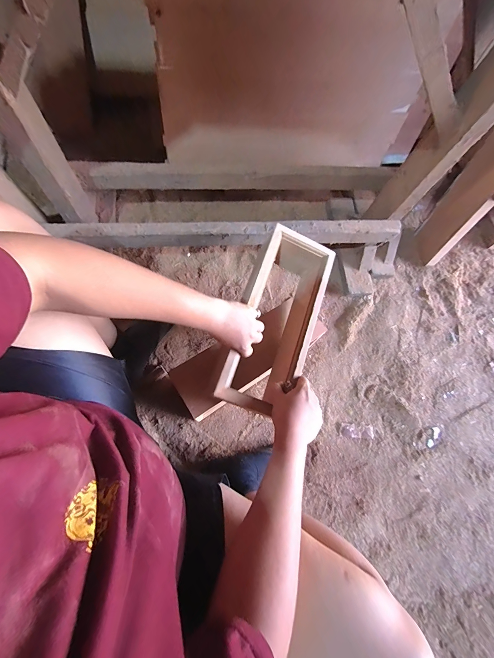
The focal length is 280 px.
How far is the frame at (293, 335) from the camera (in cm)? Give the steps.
Edges: (305, 236), (246, 409)
True size ≈ 39.8 cm
Size in pixels = √((305 - 246)² + (409 - 236)²) = 183 px
Distance from the camera = focal length · true size / size in pixels = 280 · 39.8 / 183 = 60.9 cm
